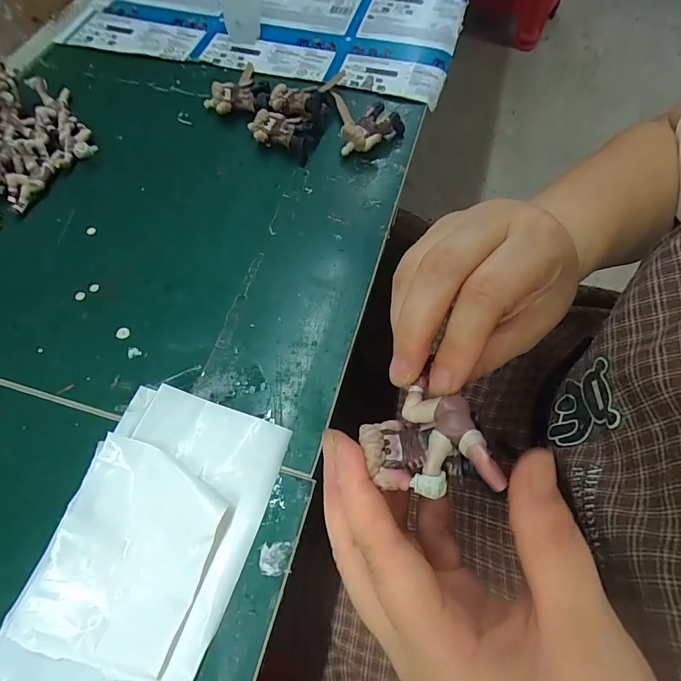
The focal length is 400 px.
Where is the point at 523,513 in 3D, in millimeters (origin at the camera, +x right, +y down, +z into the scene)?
(59, 55, 129)

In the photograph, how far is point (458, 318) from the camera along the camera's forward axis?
0.507 ft

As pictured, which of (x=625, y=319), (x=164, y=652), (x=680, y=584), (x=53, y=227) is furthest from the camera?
(x=53, y=227)

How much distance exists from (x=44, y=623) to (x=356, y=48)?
0.524 metres

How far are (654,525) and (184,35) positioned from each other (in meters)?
0.578

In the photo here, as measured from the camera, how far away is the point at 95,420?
252 millimetres

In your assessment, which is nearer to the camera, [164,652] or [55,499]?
[164,652]

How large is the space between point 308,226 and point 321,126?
0.120 meters

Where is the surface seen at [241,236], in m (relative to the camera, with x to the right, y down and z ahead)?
(-0.078, -0.082, 0.317)

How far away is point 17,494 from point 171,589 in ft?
0.358

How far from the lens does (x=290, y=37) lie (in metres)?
0.441

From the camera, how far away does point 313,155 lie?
14.15 inches

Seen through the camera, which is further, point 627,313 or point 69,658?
point 627,313

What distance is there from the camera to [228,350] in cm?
27.4

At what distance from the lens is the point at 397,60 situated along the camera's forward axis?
41.2 centimetres

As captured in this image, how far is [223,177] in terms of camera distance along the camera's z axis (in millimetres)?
343

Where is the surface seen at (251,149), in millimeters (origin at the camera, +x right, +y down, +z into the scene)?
(-79, -169, 356)

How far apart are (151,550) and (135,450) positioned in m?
0.054

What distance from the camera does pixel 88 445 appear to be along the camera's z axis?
246 millimetres

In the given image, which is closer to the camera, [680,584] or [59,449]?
[680,584]

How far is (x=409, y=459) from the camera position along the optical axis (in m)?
0.158

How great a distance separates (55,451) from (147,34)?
0.454 meters

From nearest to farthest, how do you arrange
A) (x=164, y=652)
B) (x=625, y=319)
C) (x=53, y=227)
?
1. (x=164, y=652)
2. (x=625, y=319)
3. (x=53, y=227)
